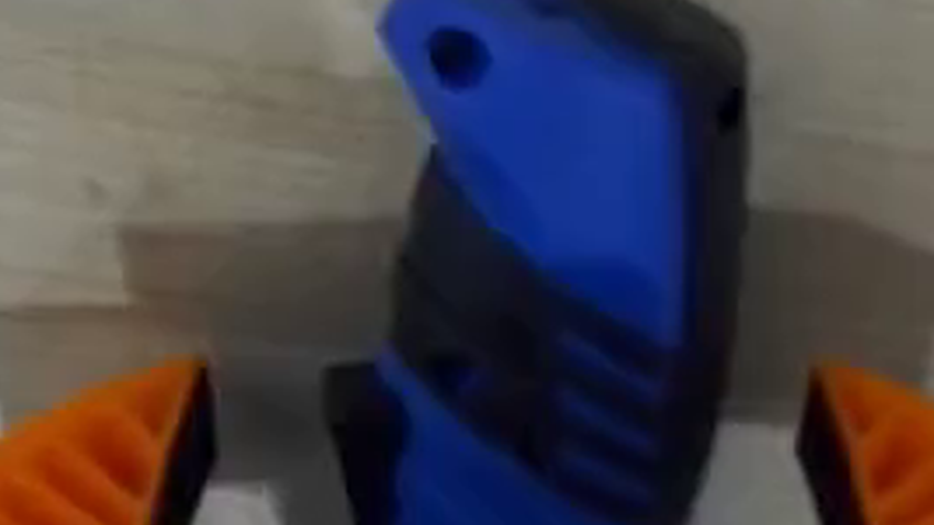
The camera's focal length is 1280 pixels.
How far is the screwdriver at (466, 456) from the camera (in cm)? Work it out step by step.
Physical span ≈ 5.5 cm
Opposite edges: (331, 435), (698, 493)
Span in pixels = sqrt((698 - 331)^2 + (493 - 435)^2) = 372 px
Distance = focal length * physical span / span in pixels = 1280 * 5.5 / 372 = 18.9 cm
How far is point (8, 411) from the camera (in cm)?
21.2
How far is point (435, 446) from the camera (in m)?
0.18
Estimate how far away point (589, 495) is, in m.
0.18
